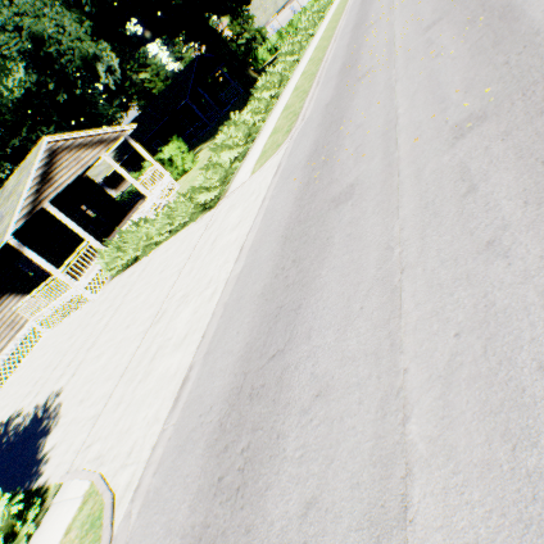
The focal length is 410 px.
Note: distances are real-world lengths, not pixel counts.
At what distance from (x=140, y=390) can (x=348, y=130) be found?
8494 mm

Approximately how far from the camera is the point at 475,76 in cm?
799

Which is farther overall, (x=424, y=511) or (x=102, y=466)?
(x=102, y=466)

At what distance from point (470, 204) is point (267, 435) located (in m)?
4.20

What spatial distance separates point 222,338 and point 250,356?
1.32m

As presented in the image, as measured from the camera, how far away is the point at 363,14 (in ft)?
77.9

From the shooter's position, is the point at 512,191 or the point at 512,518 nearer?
the point at 512,518

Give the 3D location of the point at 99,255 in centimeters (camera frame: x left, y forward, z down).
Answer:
(848, 2111, -93)

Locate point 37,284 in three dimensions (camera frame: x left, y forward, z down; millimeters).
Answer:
(12628, 23551, 492)

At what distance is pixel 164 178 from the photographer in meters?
26.0

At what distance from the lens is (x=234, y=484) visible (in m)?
5.50

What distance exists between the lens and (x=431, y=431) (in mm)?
3993

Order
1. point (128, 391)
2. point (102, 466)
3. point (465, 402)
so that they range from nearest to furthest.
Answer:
point (465, 402) → point (102, 466) → point (128, 391)

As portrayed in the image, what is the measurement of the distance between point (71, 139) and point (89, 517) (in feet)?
65.6

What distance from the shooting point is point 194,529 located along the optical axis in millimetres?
5517

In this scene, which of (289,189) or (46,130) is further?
(46,130)

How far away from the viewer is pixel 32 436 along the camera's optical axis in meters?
12.8

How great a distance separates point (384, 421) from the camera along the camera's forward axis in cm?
445

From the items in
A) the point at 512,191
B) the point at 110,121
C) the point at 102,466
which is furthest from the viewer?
the point at 110,121

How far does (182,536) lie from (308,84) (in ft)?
64.2

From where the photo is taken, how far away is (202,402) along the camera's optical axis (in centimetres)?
734

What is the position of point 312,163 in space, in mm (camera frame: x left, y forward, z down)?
(-1194, 11546, -3175)

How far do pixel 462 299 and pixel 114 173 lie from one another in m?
38.2
